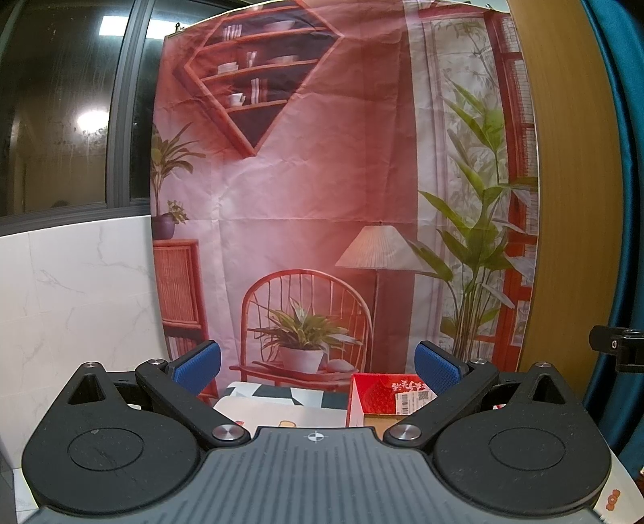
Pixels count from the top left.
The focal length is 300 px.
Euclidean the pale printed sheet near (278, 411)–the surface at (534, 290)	827 mm
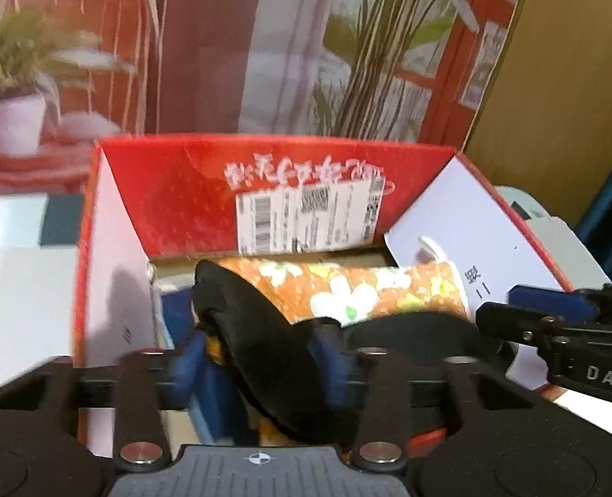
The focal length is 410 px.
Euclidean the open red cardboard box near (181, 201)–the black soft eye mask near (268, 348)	184 mm
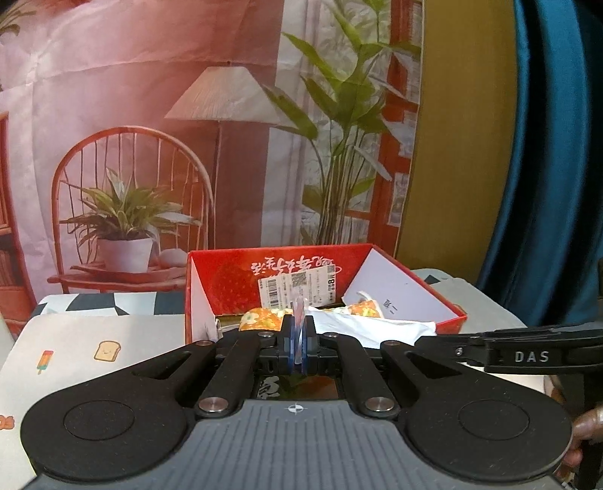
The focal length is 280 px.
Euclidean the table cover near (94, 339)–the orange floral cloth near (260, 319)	282 mm
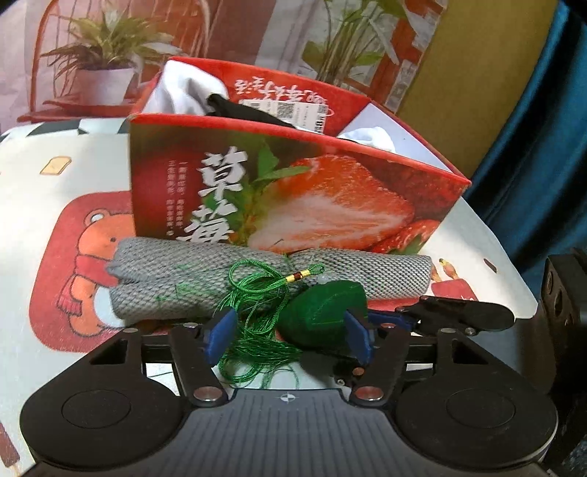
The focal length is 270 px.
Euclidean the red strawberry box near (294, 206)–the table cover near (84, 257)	186 mm
